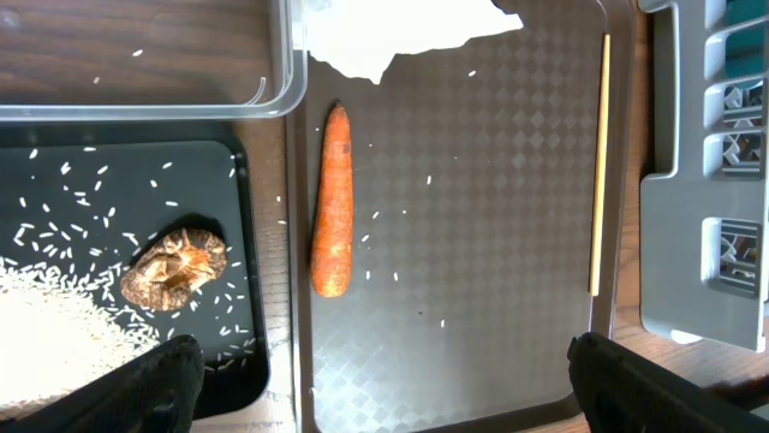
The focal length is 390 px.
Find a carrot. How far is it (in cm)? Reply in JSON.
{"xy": [332, 241], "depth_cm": 27.5}
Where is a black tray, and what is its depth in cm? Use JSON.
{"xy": [137, 146], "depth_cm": 25.0}
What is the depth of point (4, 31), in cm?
22.4
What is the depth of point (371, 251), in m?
0.308
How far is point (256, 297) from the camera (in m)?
0.284
